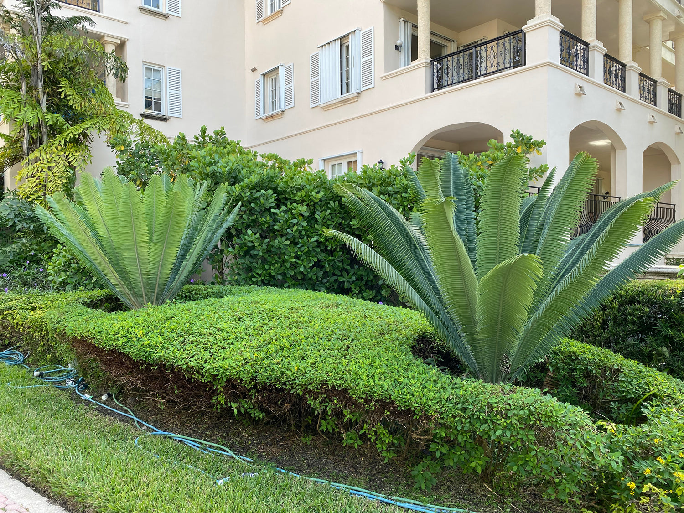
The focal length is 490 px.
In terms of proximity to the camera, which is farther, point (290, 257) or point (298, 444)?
point (290, 257)

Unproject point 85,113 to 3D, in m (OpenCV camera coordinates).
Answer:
(-5.61, -3.12, 10.76)

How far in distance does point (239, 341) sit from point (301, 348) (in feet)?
1.55

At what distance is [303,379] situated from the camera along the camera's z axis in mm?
2924

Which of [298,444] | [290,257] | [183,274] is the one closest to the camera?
[298,444]

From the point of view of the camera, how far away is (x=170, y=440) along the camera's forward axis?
3.37 meters

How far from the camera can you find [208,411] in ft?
12.3

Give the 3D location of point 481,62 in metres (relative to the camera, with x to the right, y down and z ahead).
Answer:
(3.03, -4.21, 10.64)

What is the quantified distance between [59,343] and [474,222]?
3.80 metres

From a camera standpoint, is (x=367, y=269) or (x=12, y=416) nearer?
(x=12, y=416)

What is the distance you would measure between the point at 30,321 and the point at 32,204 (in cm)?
576

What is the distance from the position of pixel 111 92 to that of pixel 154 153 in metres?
6.95

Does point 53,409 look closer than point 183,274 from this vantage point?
Yes

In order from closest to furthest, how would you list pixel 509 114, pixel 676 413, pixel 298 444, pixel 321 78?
pixel 676 413 < pixel 298 444 < pixel 509 114 < pixel 321 78

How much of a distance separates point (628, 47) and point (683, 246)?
215 inches

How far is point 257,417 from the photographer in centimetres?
335

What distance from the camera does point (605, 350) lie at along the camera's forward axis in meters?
3.73

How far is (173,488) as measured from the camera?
2568 millimetres

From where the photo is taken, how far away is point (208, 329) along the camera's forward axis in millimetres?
3709

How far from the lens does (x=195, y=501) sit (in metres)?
2.43

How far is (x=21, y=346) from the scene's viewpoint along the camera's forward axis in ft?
17.9

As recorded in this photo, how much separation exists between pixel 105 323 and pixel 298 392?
200 cm

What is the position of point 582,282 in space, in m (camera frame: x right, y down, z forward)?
(1.43, 0.15, 2.91)
